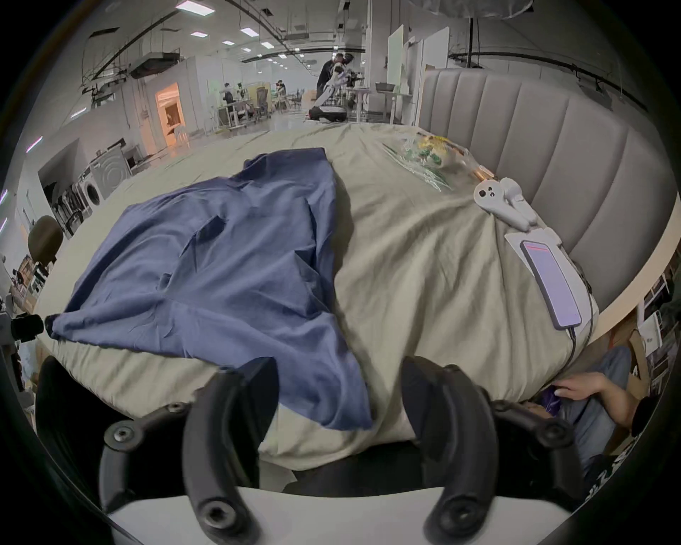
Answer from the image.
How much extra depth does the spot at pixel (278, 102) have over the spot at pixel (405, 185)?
~4.082 metres.
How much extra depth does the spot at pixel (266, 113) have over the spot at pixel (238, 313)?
~4.240 metres.
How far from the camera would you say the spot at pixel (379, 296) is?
~0.197 metres.
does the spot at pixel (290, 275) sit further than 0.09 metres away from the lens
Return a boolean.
True
